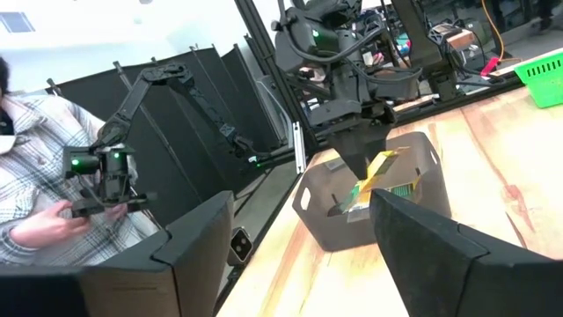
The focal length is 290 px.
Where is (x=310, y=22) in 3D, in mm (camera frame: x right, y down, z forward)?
(38, -163, 341)

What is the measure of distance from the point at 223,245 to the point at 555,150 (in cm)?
46.5

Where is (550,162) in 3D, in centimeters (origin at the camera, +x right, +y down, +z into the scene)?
(33.3, 0.4, 34.9)

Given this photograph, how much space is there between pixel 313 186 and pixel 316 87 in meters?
0.181

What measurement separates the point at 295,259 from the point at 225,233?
0.344 meters

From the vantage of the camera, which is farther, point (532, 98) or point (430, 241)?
point (532, 98)

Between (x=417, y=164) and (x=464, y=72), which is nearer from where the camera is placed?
(x=417, y=164)

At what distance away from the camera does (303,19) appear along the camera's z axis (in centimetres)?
33.7

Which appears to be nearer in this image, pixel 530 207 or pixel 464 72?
pixel 530 207

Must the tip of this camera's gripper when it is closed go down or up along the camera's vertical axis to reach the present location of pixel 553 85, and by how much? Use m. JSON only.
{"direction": "up", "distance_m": 0.137}

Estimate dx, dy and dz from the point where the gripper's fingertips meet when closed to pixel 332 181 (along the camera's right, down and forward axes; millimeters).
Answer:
(78, 18, 363)

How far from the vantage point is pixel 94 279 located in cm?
3.4

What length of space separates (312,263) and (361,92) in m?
0.228

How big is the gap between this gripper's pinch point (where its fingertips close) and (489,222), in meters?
0.299

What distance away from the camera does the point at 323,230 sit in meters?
0.373

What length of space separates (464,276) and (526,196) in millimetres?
346

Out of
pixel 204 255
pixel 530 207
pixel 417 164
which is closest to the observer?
pixel 204 255

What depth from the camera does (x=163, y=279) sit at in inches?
2.01

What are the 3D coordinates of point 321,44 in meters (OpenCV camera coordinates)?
(0.050, -0.136, 0.340)

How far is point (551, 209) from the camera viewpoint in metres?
0.287

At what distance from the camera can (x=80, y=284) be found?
0.034 meters

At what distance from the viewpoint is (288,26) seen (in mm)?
344

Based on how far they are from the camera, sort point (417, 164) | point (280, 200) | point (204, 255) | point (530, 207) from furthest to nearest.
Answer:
point (280, 200) > point (417, 164) > point (530, 207) > point (204, 255)

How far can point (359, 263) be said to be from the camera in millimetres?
344

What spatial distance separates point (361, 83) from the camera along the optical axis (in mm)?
334

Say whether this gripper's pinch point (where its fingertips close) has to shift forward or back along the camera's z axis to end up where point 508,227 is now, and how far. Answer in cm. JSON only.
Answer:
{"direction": "forward", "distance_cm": 18.2}

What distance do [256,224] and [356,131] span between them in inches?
11.98
